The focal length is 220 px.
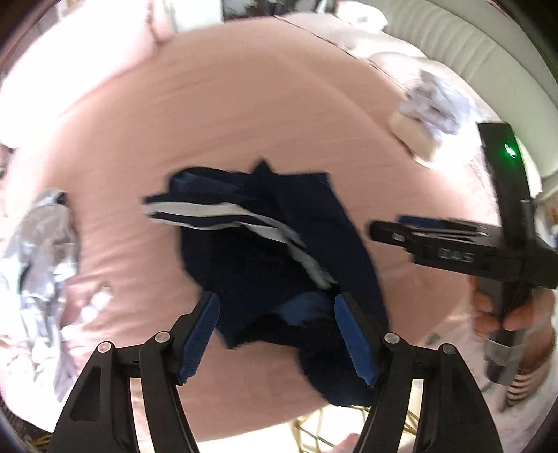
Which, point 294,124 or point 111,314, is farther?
point 294,124

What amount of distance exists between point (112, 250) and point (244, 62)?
624mm

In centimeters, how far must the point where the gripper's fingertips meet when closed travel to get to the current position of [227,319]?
12.5

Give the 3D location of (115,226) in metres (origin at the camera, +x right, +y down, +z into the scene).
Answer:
(-0.277, -0.022, 0.304)

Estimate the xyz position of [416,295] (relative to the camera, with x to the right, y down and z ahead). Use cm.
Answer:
(21.1, 8.6, 27.2)

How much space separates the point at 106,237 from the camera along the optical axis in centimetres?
29.4

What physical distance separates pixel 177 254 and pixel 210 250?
0.069m

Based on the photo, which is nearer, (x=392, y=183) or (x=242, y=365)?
(x=242, y=365)

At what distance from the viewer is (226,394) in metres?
0.229

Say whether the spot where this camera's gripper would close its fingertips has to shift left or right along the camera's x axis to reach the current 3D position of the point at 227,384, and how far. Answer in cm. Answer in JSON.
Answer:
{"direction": "left", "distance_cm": 6.3}

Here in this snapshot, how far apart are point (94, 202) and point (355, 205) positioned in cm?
48.6

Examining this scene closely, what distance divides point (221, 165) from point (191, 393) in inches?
14.09

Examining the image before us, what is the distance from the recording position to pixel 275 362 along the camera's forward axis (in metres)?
0.249

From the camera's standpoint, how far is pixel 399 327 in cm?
25.3

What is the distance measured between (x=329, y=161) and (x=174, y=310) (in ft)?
1.123

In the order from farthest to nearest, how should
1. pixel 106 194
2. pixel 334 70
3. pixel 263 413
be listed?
1. pixel 334 70
2. pixel 106 194
3. pixel 263 413

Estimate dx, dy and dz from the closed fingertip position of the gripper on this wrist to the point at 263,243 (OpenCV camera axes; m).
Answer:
(-0.014, -0.030, 0.127)

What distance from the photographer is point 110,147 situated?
1.208 feet

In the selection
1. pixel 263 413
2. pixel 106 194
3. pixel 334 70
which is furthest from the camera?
pixel 334 70

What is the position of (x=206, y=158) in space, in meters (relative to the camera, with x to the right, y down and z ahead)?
(-0.123, -0.142, 0.354)

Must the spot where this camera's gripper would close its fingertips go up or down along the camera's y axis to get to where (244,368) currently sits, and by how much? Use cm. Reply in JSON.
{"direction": "down", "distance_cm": 13.3}

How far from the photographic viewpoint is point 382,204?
1.090 ft

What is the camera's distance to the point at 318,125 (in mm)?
393

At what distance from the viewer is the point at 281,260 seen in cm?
25.4

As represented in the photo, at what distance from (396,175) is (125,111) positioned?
689 mm

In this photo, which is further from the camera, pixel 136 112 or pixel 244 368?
pixel 136 112

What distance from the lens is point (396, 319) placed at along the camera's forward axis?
0.259m
